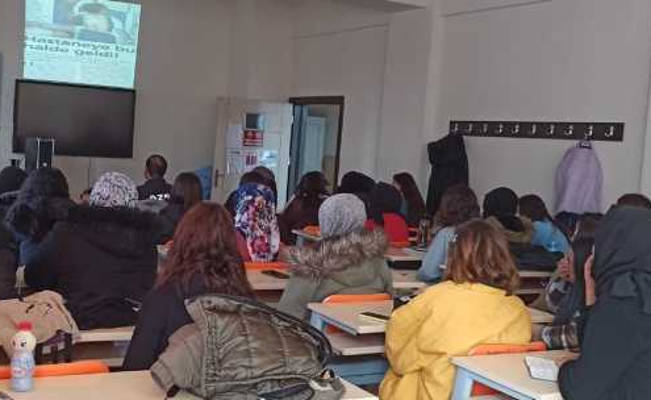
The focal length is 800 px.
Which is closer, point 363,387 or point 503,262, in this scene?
point 503,262

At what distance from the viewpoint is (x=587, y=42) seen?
6524 mm

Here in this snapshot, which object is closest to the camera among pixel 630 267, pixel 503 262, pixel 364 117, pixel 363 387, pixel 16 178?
pixel 630 267

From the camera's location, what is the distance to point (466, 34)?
7696 mm

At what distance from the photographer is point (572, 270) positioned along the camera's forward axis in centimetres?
386

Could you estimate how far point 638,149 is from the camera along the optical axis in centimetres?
610

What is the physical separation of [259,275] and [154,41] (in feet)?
20.1

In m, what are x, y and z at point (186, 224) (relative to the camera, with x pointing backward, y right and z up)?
(-2.78, -0.49, -0.09)

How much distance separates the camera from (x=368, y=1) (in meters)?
7.82

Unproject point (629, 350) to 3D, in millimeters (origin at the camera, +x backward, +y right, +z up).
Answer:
(-2338, 872, -433)

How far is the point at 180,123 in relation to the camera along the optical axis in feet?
32.9

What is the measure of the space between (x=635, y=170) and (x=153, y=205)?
11.8ft

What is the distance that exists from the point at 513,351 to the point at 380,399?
20.7 inches

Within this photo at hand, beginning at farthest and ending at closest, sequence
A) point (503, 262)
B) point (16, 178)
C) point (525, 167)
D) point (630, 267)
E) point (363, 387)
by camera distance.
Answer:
point (525, 167), point (16, 178), point (363, 387), point (503, 262), point (630, 267)

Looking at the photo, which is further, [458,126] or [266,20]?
[266,20]

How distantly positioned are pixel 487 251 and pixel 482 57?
16.0ft

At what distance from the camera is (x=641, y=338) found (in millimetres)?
2336

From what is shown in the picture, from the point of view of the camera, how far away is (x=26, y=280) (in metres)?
3.55

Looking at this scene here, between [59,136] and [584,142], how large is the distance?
5.60 m

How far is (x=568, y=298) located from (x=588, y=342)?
1049 millimetres

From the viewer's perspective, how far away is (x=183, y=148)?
10.1m

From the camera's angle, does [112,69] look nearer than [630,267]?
No

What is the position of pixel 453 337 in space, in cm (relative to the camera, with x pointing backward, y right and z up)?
(-285, 45, -49)
